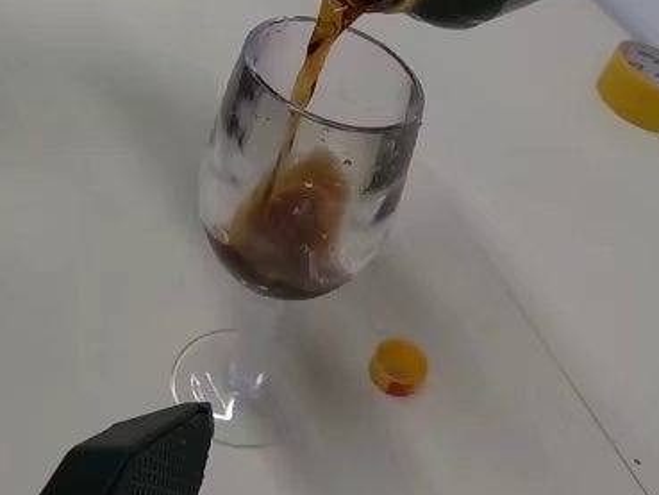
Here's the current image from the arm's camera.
From where the picture was taken, the small yellow cap seen at (399, 367) is about 37.1 cm away.
The small yellow cap seen at (399, 367) has a width of 3.2 cm.
The dark brown drink seen at (316, 65) sits 23.9 cm from the camera.
